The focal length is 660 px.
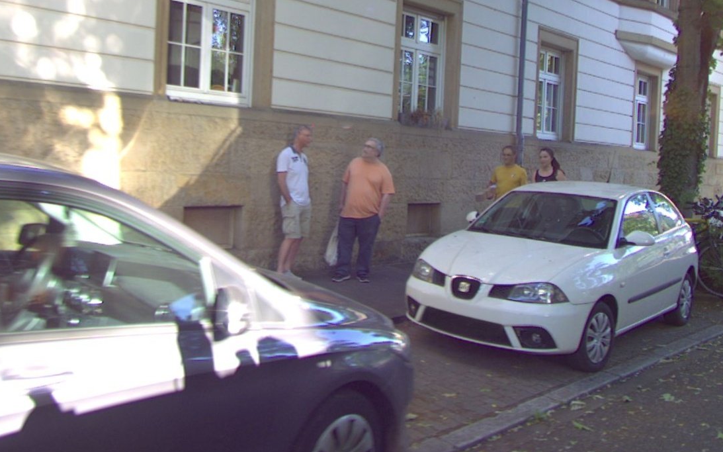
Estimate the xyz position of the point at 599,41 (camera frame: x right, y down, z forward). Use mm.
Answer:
(4820, -3642, 13730)

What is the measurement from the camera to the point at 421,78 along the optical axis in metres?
10.2

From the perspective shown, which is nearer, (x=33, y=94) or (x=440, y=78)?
(x=33, y=94)

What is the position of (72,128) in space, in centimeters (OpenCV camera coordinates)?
(-275, -89, 594)

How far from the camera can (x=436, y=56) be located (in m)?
10.5

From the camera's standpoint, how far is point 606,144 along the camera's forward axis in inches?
560

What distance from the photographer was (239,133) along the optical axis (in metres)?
7.38

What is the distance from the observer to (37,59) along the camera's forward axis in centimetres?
572

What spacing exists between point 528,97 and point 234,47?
6.30 meters

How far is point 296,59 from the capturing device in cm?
796

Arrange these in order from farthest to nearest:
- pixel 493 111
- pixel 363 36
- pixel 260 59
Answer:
pixel 493 111 > pixel 363 36 > pixel 260 59

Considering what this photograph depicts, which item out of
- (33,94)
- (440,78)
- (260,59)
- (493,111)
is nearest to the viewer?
(33,94)

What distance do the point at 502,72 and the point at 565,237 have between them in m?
5.94

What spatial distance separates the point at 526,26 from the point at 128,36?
7.46 meters

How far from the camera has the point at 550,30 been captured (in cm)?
1229

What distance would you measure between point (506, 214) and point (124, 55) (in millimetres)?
4099

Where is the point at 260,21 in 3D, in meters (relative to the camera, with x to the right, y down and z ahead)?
(-1.19, -2.34, 7.58)

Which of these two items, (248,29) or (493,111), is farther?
(493,111)

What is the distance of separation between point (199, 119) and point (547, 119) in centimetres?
803

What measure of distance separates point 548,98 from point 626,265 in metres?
7.63

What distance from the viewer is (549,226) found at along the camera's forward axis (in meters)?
6.29

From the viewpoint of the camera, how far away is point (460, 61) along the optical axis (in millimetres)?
10378

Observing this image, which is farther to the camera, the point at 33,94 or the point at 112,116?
the point at 112,116
